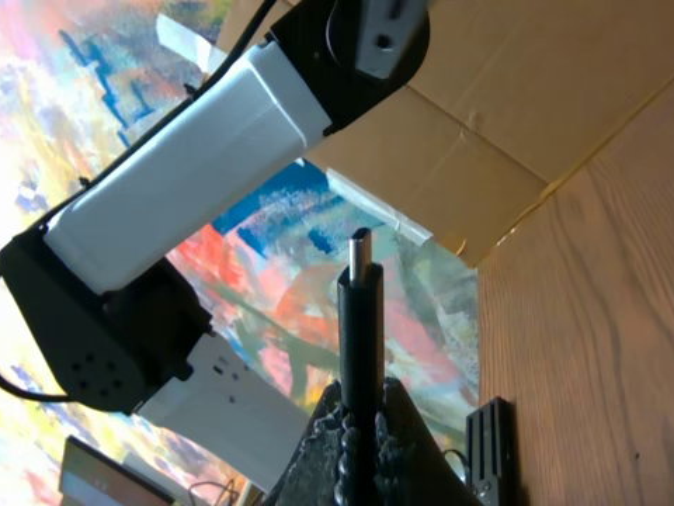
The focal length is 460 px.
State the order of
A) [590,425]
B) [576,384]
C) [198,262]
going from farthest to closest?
1. [198,262]
2. [576,384]
3. [590,425]

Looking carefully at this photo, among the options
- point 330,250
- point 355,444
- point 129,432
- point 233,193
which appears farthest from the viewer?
point 129,432

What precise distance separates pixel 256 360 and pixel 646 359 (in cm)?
98.4

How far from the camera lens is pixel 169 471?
1.571m

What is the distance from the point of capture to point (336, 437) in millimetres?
71

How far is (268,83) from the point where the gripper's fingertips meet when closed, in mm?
166

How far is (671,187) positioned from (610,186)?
114mm

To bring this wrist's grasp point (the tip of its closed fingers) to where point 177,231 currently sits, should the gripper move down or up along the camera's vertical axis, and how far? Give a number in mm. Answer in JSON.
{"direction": "up", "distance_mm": 46}

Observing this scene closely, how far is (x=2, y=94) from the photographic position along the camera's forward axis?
0.948 metres

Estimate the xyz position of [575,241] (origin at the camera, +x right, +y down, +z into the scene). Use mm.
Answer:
(328, -17, 615)

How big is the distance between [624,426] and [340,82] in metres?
0.386

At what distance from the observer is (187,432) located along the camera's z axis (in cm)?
31.1

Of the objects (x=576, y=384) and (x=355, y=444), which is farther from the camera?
(x=576, y=384)

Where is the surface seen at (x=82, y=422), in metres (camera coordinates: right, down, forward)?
(-0.866, 0.575, 1.568)

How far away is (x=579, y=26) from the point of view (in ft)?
1.990

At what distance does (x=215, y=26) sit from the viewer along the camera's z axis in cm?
76.9

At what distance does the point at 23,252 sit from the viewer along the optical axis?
25.2cm

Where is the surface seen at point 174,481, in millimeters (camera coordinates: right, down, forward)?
(-545, 769, 1547)

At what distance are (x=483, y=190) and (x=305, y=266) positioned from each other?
1.356ft

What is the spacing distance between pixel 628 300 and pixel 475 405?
0.708 m

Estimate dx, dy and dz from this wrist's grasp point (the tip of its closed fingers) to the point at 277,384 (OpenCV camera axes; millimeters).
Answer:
(-167, 329, 1176)

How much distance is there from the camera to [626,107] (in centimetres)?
64.6

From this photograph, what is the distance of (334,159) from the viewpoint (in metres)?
0.833

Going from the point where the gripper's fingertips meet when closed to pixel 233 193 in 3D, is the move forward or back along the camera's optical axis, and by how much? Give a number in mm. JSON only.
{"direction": "forward", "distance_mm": 150}

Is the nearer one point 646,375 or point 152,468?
point 646,375

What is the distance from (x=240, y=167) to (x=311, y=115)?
0.154 feet

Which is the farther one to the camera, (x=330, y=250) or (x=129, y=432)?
(x=129, y=432)
